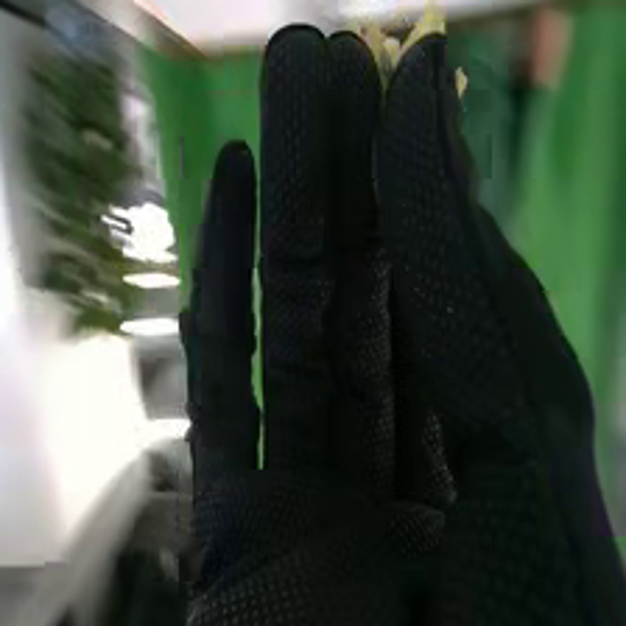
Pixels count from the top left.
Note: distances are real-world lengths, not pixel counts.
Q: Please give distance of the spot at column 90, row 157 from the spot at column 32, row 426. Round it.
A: 124 cm
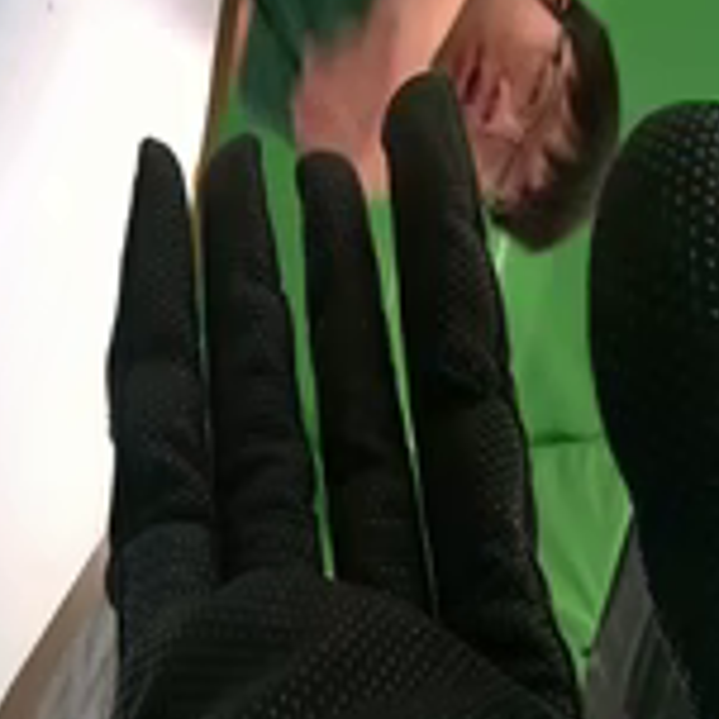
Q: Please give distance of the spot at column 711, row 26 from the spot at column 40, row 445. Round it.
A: 157 cm
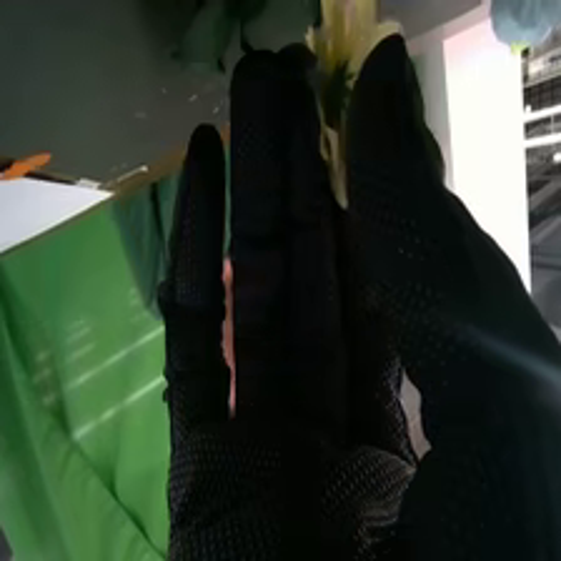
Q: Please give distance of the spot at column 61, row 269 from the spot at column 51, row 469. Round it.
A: 46 cm
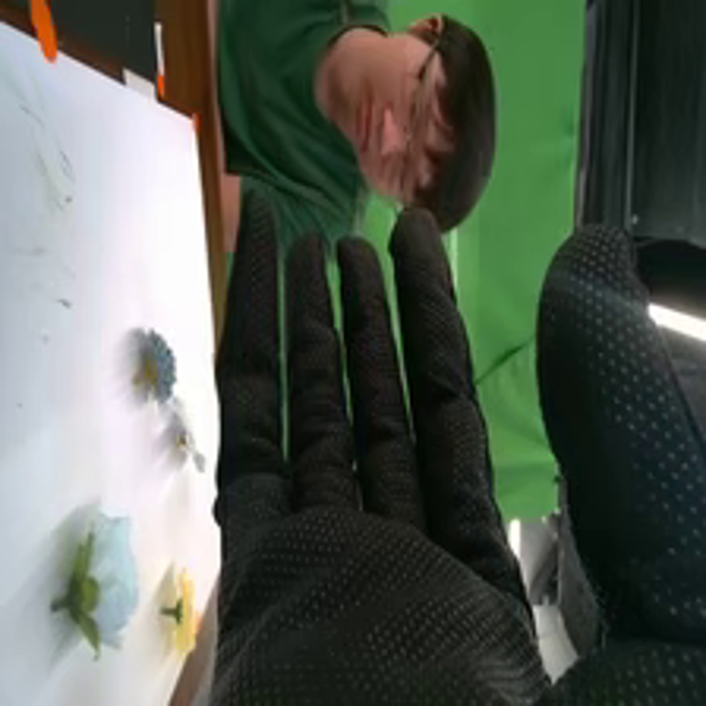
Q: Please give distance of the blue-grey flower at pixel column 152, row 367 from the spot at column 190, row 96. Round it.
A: 19 cm
